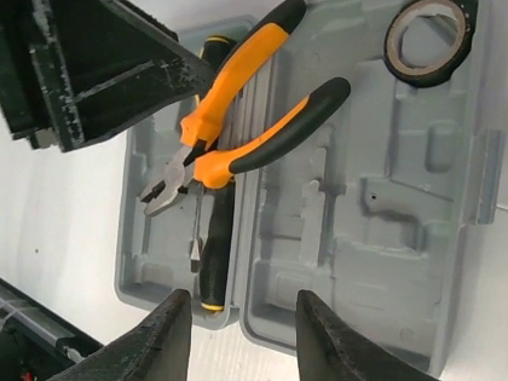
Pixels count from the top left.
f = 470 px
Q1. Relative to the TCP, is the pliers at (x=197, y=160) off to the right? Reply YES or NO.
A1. NO

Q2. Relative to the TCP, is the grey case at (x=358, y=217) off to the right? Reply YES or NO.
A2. YES

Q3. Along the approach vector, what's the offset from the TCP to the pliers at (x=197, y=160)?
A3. That'd be 14.0cm.

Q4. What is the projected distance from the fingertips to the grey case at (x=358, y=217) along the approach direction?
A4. The grey case at (x=358, y=217): 8.8cm.

